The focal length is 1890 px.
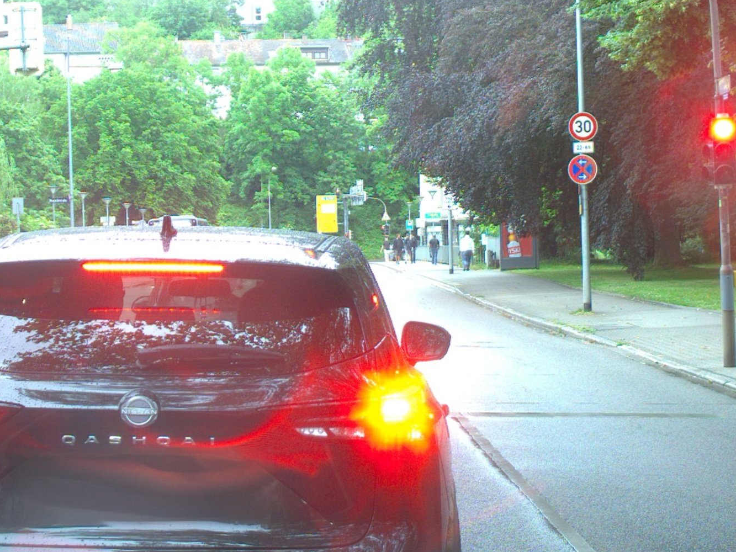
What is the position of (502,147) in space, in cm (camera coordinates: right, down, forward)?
(385, -367, 5453)

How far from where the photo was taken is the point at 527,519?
1100 centimetres

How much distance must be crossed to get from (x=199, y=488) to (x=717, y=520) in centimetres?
651

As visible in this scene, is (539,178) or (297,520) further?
(539,178)

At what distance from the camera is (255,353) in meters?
5.13

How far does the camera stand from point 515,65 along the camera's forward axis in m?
55.8

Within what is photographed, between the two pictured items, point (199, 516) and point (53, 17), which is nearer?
point (199, 516)

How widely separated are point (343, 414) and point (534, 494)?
23.0ft

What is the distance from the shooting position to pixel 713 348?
89.5 ft

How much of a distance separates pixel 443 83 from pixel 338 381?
53280mm

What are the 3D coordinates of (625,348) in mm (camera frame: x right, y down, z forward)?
(3827, 1059, 28196)

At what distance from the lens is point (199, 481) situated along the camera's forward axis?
16.8ft

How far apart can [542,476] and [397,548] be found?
8.17 meters

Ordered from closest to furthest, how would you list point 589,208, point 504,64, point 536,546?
point 536,546 → point 504,64 → point 589,208

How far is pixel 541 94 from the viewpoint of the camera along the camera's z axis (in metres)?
50.5

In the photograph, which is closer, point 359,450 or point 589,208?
point 359,450

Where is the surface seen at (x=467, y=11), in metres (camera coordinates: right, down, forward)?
(2.98, -7.88, 56.98)

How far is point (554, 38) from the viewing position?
47.7 meters

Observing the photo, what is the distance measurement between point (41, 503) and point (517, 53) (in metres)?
51.4

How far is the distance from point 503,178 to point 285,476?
55.2 metres

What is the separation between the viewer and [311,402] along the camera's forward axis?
17.1 ft

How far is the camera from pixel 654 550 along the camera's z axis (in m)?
9.87

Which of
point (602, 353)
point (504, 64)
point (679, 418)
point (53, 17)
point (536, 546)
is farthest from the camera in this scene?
point (504, 64)
